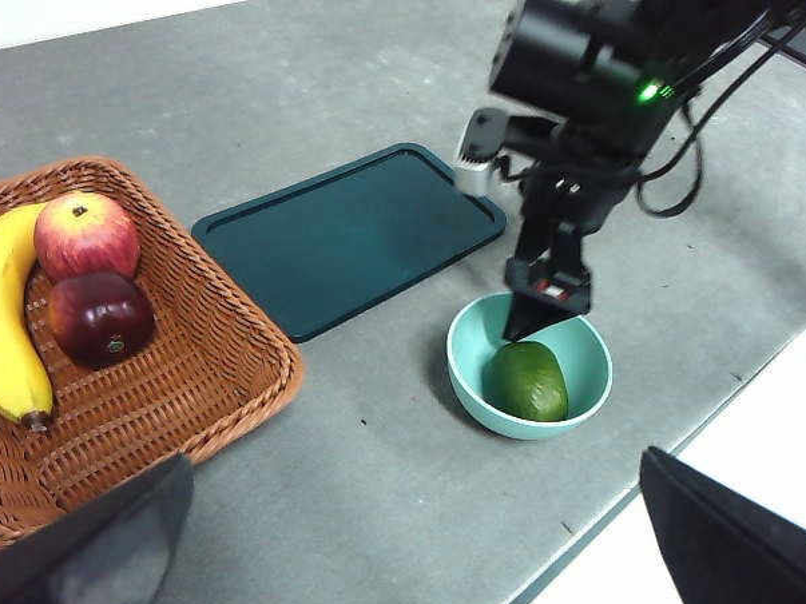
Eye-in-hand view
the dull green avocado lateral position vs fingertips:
Right: 7 cm
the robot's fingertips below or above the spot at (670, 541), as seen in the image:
Above
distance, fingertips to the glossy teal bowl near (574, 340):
37 cm
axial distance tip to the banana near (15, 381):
24 cm
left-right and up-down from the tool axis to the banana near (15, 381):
Left: 25 cm; down: 10 cm
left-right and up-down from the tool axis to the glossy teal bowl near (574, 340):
Right: 12 cm; down: 11 cm
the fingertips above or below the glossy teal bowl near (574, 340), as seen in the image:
Below
